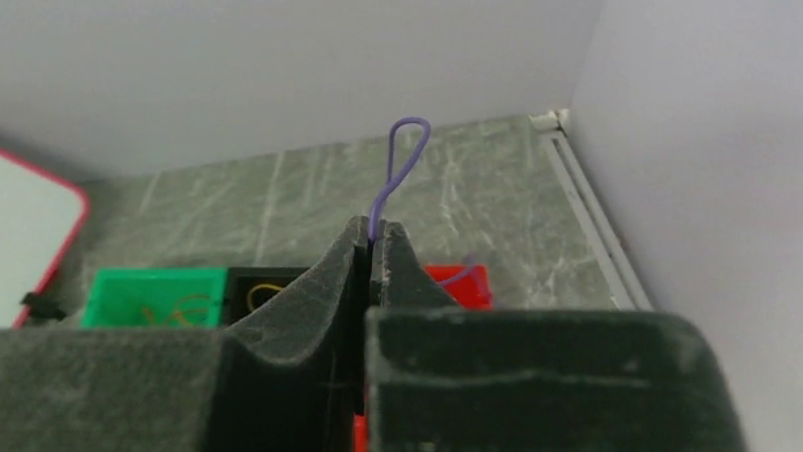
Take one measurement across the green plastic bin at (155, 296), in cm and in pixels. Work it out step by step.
Physical size ~ 12.1 cm
Edge pixels: (89, 297), (223, 297)
Size in pixels = 223 - 89 = 134 px
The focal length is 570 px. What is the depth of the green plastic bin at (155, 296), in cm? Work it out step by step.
Distance from the camera = focal length * physical size / size in pixels = 570 * 12.1 / 134 = 51.5 cm
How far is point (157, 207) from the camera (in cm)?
66.1
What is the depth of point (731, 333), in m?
0.516
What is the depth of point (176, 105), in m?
0.627
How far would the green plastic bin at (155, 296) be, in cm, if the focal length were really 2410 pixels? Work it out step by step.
Distance from the camera = focal length * physical size / size in pixels = 2410 * 12.1 / 134 = 217.6 cm
